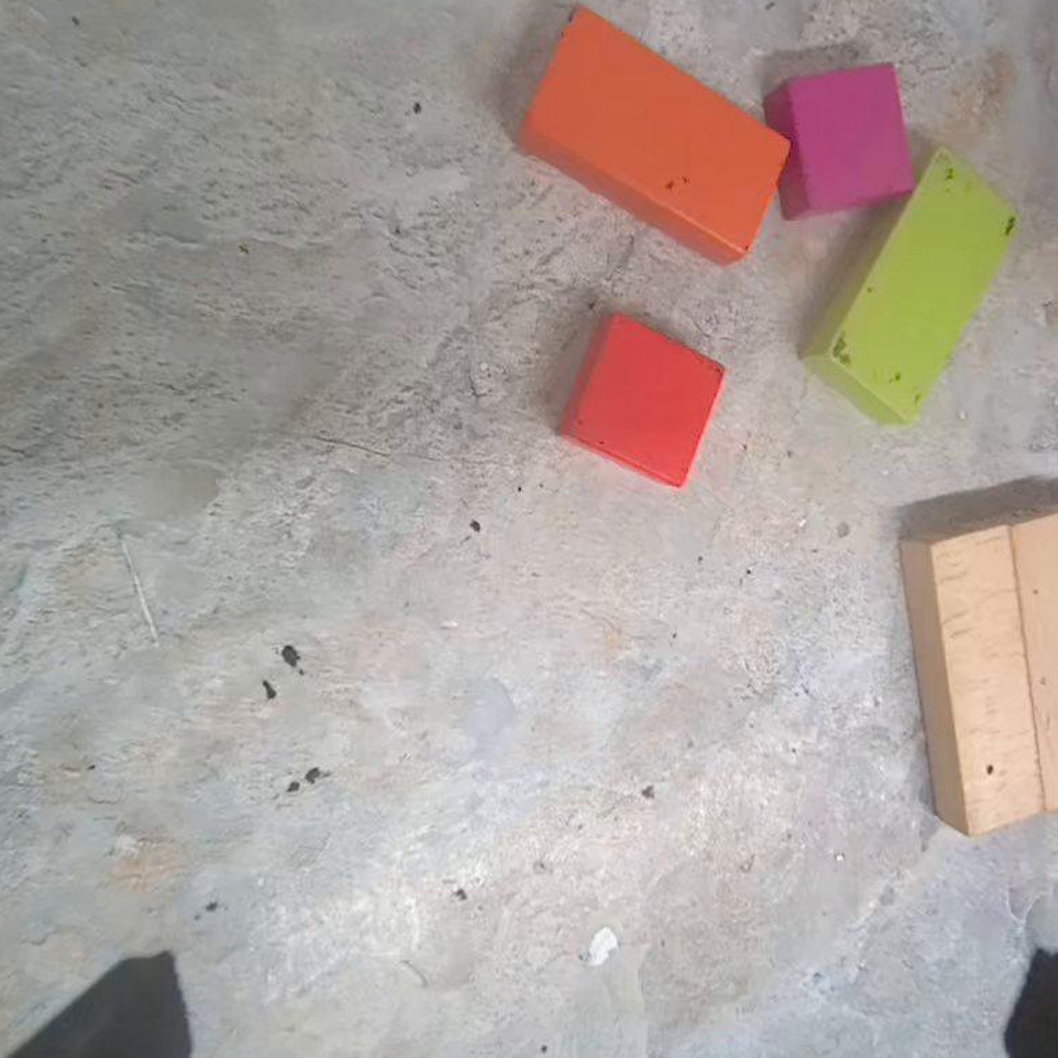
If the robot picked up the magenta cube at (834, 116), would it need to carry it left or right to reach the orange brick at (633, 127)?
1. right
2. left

2

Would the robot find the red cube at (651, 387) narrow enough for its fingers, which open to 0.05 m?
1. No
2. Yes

2

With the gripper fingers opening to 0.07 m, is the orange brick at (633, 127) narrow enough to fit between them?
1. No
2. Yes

2

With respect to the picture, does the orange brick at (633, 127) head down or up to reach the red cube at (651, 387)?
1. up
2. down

2

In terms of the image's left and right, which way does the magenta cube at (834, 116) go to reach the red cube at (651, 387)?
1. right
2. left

2

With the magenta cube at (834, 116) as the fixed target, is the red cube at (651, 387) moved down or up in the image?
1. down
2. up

2

